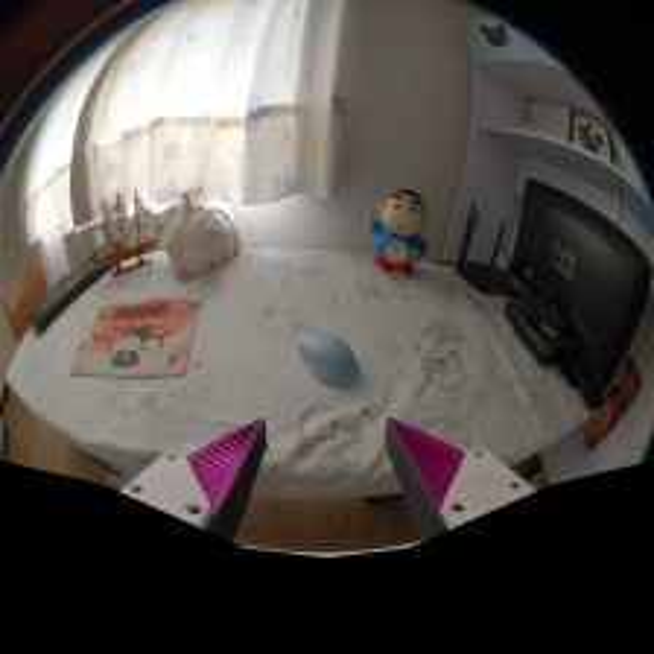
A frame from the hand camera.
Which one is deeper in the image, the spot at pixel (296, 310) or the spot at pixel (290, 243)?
The spot at pixel (290, 243) is further.
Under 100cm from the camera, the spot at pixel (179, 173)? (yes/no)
yes
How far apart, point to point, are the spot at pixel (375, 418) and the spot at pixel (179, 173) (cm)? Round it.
Looks like 94cm.
